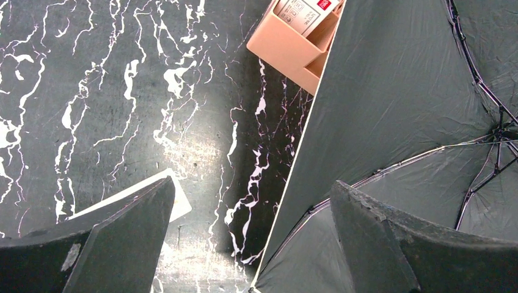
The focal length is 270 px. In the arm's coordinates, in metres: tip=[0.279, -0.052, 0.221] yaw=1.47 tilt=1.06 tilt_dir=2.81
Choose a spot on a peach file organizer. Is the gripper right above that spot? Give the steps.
Peach file organizer: at (294, 53)
Where the gripper would land: (191, 183)
Error right in the picture: about 0.123 m
Error up in the picture: about 0.176 m
Picture right, in the arm's axes = (cos(yaw), sin(yaw)) = (cos(1.47), sin(1.47)) = (0.101, 0.995)
Picture up, in the arm's axes = (-sin(yaw), cos(yaw)) = (-0.995, 0.101)
Move = error right * picture right + error up * picture up = 0.123 * (0.101, 0.995) + 0.176 * (-0.995, 0.101) = (-0.163, 0.140) m
New position = tip + move = (0.279, -0.052) + (-0.163, 0.140) = (0.116, 0.088) m
Distance to move = sqrt((-0.163)^2 + 0.140^2) = 0.215 m
Lined up (within 0.02 m)? 0.215 >= 0.02, so no
